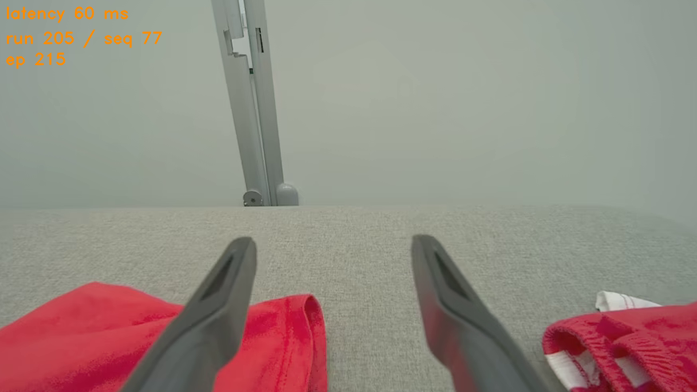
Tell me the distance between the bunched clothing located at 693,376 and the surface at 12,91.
88.2 centimetres
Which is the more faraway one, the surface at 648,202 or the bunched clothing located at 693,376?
the surface at 648,202
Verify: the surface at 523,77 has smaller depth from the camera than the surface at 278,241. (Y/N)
N
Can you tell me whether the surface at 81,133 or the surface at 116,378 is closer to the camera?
the surface at 116,378
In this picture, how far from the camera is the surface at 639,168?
66.7 centimetres
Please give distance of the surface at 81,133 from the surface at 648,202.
97.6 centimetres
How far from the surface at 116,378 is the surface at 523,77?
62.6 centimetres
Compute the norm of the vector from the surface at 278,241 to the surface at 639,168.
63.2 centimetres
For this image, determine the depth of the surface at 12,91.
61.8 centimetres
